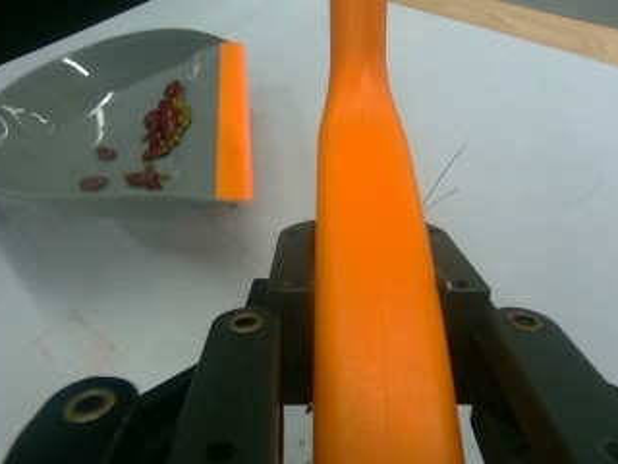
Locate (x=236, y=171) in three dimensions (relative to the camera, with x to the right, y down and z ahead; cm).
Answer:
(-3.5, -3.0, 20.6)

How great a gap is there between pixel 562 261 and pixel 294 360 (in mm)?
190

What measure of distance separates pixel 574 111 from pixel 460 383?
0.283 m

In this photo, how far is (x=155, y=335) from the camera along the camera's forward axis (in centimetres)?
21.9

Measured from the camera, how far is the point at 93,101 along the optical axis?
11.58 inches

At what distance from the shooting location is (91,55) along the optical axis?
0.294m

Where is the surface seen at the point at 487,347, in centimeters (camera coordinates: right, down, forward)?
(3.0, 2.0, 7.0)

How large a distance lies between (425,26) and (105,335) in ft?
1.194

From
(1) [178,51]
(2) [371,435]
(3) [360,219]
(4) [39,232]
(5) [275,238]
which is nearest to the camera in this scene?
(2) [371,435]

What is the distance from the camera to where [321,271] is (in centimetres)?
8.1

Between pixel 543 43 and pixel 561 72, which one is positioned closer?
pixel 561 72

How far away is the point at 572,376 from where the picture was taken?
0.057 meters

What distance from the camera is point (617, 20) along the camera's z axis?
4.744 ft

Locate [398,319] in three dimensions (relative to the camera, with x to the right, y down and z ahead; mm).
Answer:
(16, 15, 73)

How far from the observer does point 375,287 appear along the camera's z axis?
77mm

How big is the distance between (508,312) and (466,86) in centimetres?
29.0

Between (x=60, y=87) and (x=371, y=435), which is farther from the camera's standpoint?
(x=60, y=87)

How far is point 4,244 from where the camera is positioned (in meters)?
0.275

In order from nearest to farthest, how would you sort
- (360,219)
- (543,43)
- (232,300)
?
(360,219)
(232,300)
(543,43)

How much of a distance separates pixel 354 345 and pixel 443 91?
0.294 metres

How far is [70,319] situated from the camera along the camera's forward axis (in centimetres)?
23.2

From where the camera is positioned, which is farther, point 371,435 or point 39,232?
point 39,232
